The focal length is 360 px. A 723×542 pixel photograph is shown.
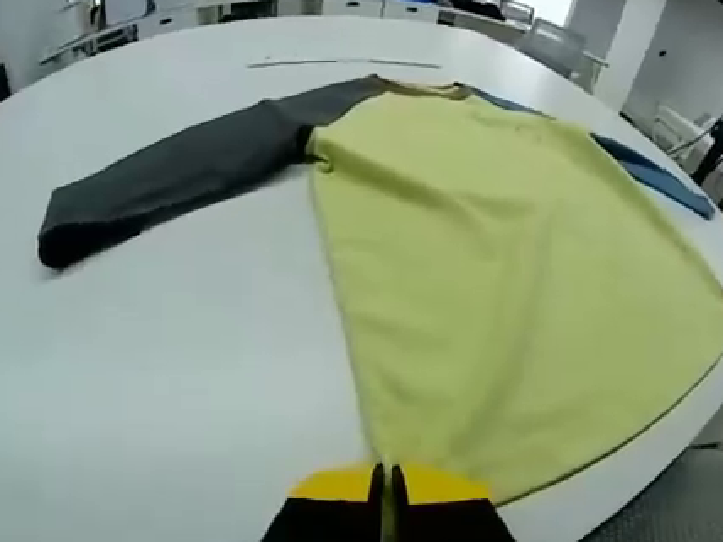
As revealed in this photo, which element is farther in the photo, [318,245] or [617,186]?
[617,186]

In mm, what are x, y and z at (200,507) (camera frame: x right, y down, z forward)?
(-62, 84, 100)

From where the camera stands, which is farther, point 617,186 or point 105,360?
point 617,186

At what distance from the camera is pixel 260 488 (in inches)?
4.27

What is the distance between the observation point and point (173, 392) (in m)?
0.130

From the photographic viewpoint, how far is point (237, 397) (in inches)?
5.21

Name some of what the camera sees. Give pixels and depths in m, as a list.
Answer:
- white counter [80, 357]: 0.133 m

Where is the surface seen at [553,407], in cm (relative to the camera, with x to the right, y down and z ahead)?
(8.8, 6.1, 13.8)

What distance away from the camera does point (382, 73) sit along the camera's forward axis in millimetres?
438

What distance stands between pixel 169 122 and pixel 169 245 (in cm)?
19.6

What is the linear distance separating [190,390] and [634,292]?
276mm

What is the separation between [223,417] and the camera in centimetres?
12.6

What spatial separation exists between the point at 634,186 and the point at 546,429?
310mm

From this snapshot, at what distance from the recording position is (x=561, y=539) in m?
0.098

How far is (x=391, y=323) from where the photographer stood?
0.163 meters

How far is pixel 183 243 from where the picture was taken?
188 millimetres

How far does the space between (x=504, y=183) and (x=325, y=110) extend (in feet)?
0.574

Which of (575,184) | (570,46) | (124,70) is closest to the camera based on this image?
(575,184)
